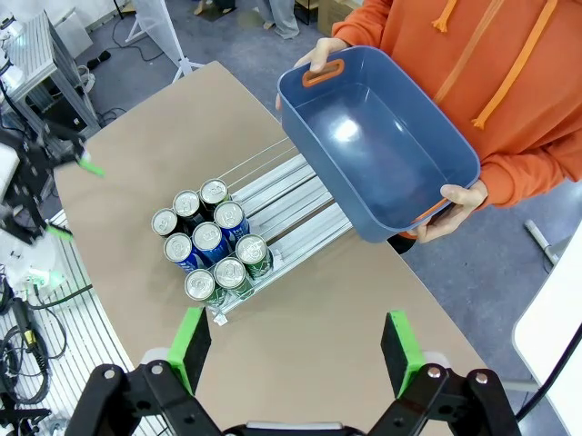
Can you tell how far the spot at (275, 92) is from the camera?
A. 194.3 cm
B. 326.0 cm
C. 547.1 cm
A. 194.3 cm
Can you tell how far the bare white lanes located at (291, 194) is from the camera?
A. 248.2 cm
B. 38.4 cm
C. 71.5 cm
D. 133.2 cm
C. 71.5 cm
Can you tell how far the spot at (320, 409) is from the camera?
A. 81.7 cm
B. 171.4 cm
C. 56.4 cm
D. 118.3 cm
C. 56.4 cm
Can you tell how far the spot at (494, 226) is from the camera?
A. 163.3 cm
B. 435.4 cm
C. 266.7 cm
A. 163.3 cm
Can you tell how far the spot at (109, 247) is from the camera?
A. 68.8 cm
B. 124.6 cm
A. 68.8 cm
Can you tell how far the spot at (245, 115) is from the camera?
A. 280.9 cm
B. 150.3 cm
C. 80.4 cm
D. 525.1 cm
C. 80.4 cm
